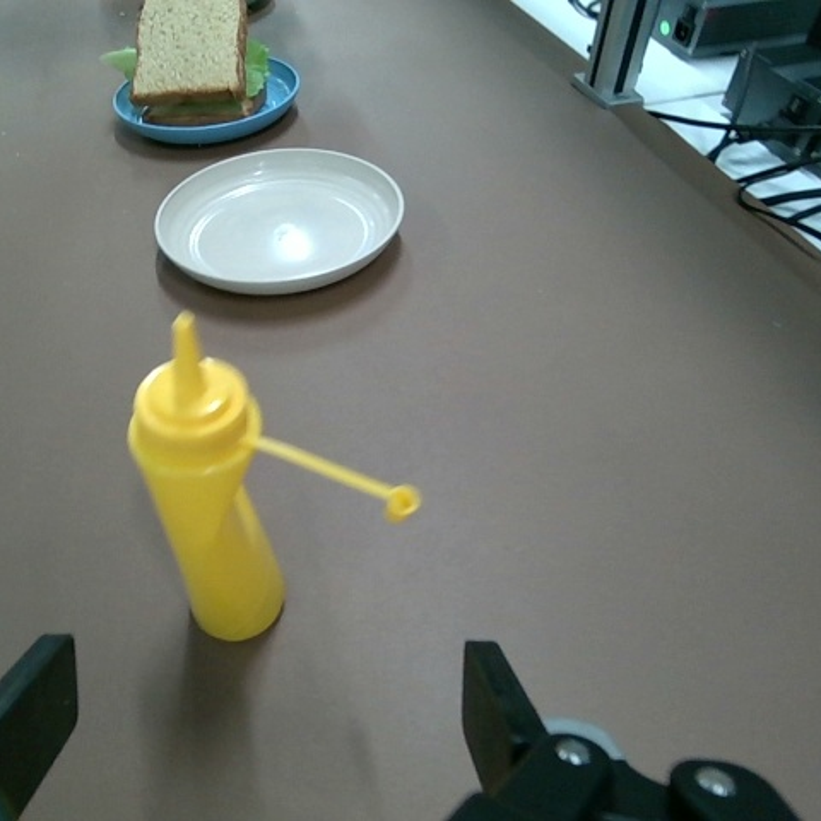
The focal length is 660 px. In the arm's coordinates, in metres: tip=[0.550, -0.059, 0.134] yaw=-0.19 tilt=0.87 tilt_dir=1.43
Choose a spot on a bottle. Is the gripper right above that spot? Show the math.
Bottle: pixel (211, 496)
Going straight down, the gripper lands at: (311, 797)
Gap right in the image ≈ -0.029 m
Gap up in the image ≈ 0.069 m
Image right, in the arm's axes = (cos(yaw), sin(yaw)) = (cos(-0.19), sin(-0.19)) = (0.982, -0.189)
Image up, in the arm's axes = (-sin(yaw), cos(yaw)) = (0.189, 0.982)
Move = gap right × image right + gap up × image up = -0.029 × (0.982, -0.189) + 0.069 × (0.189, 0.982) = (-0.015, 0.073) m
New position = tip + move = (0.550, -0.059) + (-0.015, 0.073) = (0.535, 0.014) m
Distance to move = √((-0.015)² + 0.073²) = 0.075 m
Lined up (within 0.02 m)? 0.075 ≥ 0.02, so no
